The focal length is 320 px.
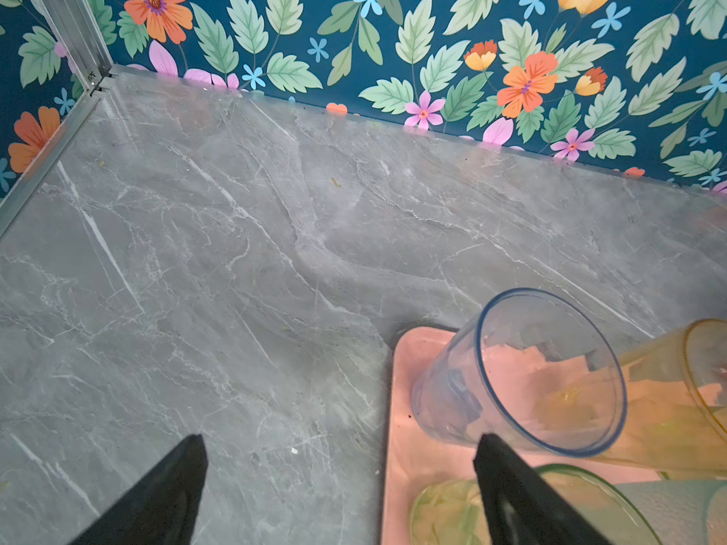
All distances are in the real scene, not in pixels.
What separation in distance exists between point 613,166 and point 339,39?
48.5cm

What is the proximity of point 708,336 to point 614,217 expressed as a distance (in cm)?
31.0

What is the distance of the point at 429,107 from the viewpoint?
481mm

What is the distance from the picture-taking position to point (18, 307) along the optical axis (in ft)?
0.841

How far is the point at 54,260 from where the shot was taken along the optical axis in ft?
0.920

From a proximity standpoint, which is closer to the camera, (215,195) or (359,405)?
(359,405)

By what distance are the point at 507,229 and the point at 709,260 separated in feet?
0.988

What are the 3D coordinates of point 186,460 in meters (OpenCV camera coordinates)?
(-0.043, 0.042, 0.074)

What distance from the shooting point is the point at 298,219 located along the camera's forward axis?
0.359 m

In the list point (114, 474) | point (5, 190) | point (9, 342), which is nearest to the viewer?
point (114, 474)

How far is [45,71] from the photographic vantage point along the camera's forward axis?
37.8 centimetres

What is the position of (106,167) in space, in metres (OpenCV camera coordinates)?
(-0.289, -0.111, 0.338)

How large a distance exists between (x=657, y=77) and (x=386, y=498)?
58.0 cm

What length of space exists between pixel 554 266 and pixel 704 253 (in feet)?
0.829

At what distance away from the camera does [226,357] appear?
0.276 metres

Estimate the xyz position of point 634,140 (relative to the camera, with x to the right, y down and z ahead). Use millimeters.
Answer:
(417, -191, 514)

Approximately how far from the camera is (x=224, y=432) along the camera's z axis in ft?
0.820

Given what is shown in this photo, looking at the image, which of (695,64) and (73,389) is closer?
(73,389)

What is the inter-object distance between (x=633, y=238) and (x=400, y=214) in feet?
1.100

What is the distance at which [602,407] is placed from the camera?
0.179 meters

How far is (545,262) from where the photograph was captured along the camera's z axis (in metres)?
0.406

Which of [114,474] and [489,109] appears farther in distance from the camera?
[489,109]

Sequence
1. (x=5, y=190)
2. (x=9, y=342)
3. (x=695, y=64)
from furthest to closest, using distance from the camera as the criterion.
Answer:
(x=695, y=64) > (x=5, y=190) > (x=9, y=342)
